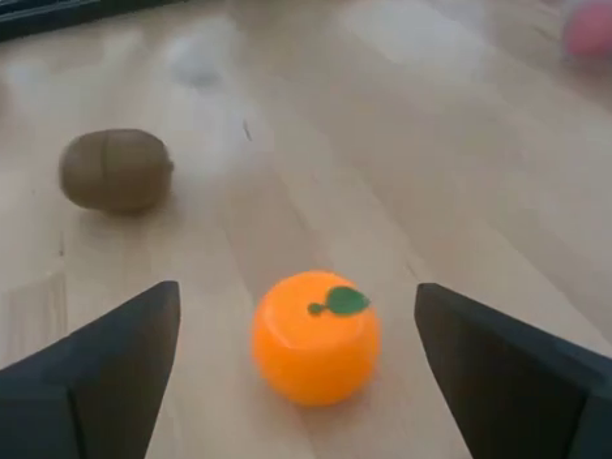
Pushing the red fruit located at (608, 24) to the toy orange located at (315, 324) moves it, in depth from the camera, closer
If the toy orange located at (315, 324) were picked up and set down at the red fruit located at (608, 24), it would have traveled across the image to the right.
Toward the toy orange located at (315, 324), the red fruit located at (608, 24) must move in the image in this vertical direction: down.
